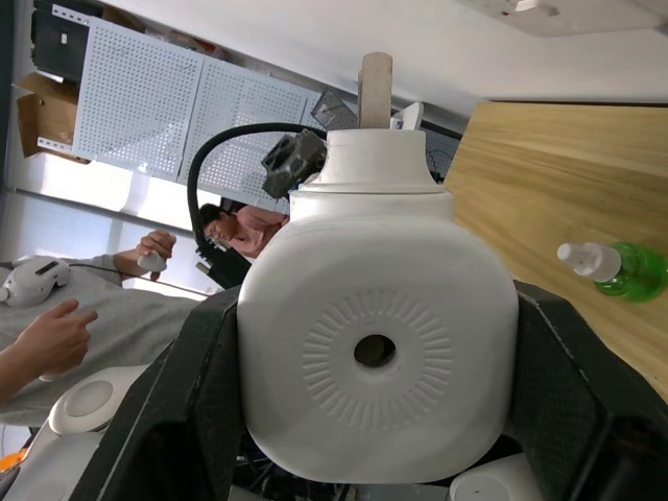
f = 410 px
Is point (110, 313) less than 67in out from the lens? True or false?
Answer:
True.
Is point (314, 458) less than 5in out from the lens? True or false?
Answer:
True.
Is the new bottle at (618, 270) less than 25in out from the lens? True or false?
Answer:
True.
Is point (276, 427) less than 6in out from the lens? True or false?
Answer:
True.
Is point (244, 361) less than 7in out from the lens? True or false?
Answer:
True.
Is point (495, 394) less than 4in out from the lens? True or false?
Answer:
True.
